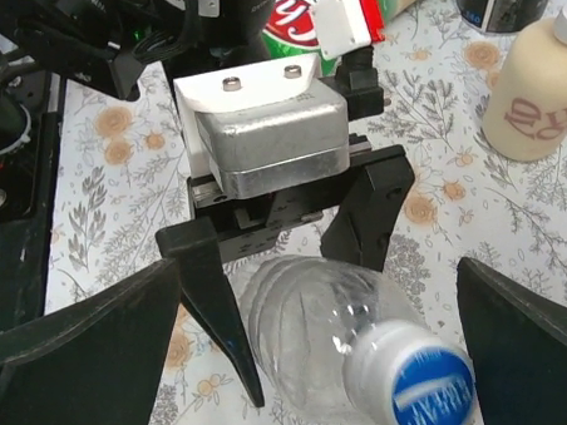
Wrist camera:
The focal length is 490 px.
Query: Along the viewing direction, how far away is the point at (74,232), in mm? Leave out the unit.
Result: 483
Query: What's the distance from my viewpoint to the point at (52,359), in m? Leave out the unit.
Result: 0.083
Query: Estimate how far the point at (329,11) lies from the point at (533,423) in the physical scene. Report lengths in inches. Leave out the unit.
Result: 4.9
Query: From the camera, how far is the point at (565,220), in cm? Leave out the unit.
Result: 43.0
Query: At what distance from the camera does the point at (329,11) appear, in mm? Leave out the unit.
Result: 152
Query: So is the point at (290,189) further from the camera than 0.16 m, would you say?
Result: Yes
